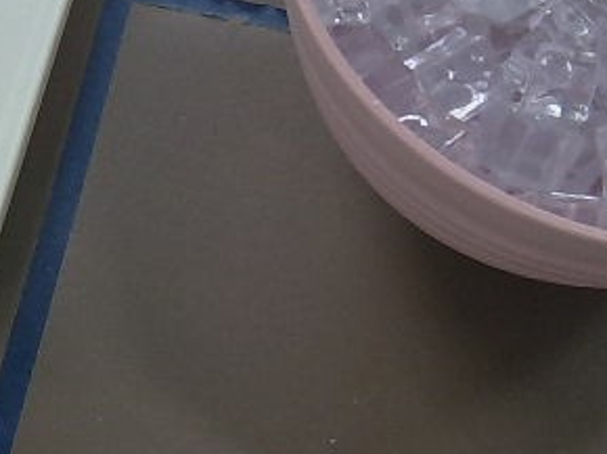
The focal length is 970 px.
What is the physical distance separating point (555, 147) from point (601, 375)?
8.2 centimetres

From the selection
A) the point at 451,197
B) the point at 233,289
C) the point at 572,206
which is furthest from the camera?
the point at 233,289

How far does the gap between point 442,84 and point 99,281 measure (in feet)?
0.406

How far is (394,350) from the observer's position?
315 mm

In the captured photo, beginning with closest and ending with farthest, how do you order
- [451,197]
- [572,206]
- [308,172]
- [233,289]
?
[451,197]
[572,206]
[233,289]
[308,172]

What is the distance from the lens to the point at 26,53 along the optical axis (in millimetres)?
344

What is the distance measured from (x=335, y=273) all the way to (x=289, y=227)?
0.022 m

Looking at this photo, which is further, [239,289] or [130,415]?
[239,289]

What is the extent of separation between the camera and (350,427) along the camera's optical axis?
303 millimetres

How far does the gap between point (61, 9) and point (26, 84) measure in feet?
0.095

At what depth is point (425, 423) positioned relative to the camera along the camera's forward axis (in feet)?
1.005

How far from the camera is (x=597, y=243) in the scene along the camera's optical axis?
0.778ft

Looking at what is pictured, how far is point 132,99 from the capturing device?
1.125 feet

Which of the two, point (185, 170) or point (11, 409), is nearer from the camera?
point (11, 409)

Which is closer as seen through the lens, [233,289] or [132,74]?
[233,289]

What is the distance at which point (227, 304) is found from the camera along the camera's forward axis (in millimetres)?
315

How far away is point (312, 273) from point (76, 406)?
8.8 cm

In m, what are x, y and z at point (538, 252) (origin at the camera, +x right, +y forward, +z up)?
(0.060, 0.254, -0.007)

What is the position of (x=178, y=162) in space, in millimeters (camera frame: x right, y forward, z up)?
(-43, 335, 22)

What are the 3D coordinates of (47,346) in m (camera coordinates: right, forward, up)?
(-0.081, 0.301, -0.037)

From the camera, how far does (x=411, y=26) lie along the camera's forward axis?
0.293 m

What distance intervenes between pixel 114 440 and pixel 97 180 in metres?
0.089

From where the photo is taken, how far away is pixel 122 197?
1.071 feet
